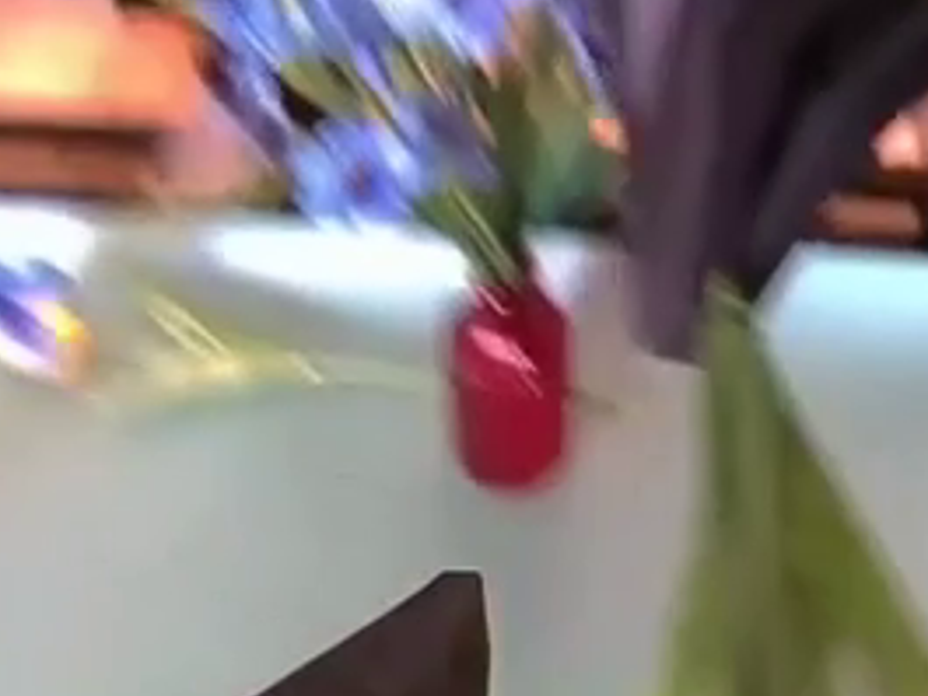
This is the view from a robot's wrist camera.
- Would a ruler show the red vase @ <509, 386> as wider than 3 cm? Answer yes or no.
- Yes
